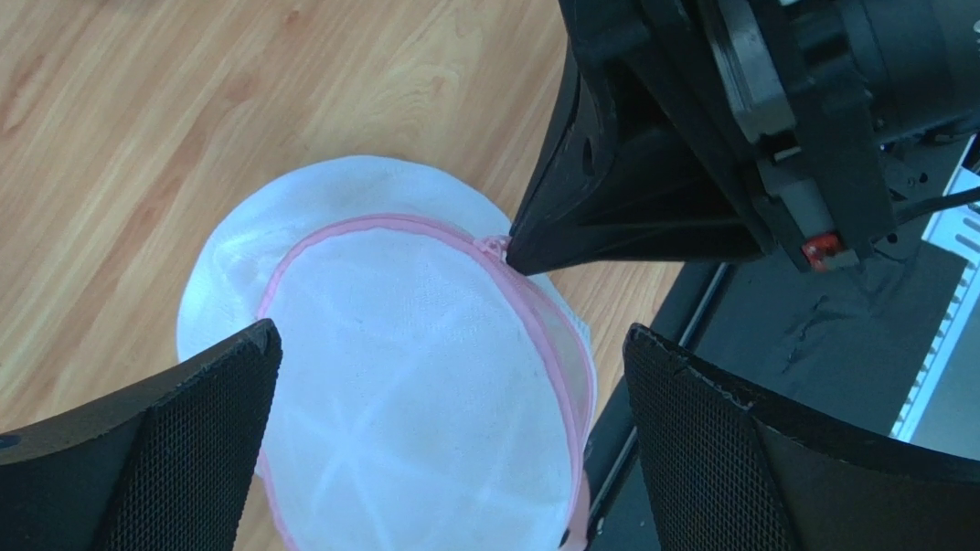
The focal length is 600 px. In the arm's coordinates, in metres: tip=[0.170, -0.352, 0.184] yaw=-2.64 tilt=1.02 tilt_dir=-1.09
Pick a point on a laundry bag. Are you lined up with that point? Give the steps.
Laundry bag: pixel (421, 477)
Where the gripper would land if lowered vertically: (445, 343)
Gap right in the image ≈ -0.008 m
Gap up in the image ≈ -0.045 m
Image right, in the arm's axes = (cos(yaw), sin(yaw)) = (cos(-2.64), sin(-2.64)) = (-0.877, -0.481)
Image up, in the arm's axes = (-sin(yaw), cos(yaw)) = (0.481, -0.877)
Move = gap right × image right + gap up × image up = -0.008 × (-0.877, -0.481) + (-0.045) × (0.481, -0.877) = (-0.015, 0.043) m
Goal = tip + move = (0.170, -0.352) + (-0.015, 0.043) = (0.155, -0.309) m
Distance to move = √((-0.015)² + 0.043²) = 0.046 m
Lined up (within 0.02 m)? 0.046 ≥ 0.02, so no
